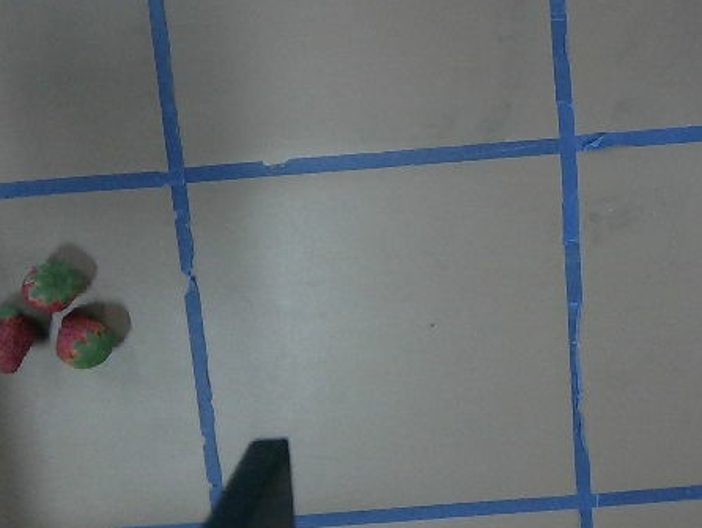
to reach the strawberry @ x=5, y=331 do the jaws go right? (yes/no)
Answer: No
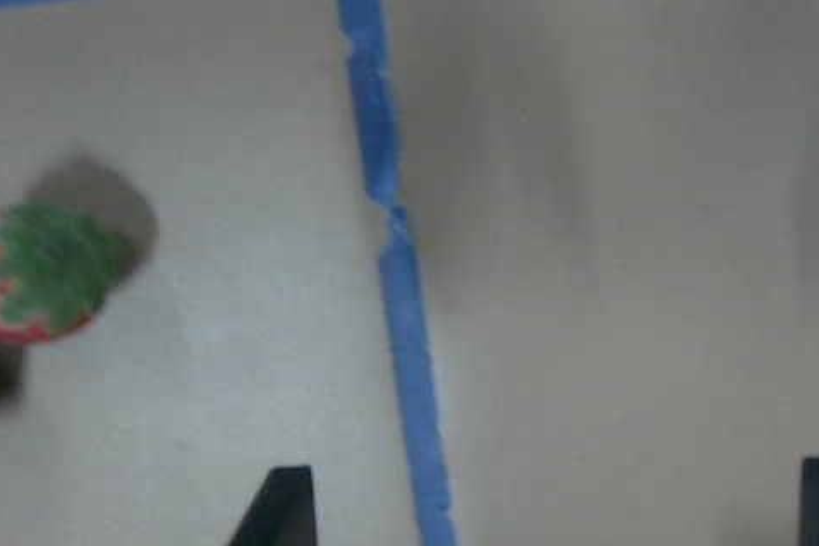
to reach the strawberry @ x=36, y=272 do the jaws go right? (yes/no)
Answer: No
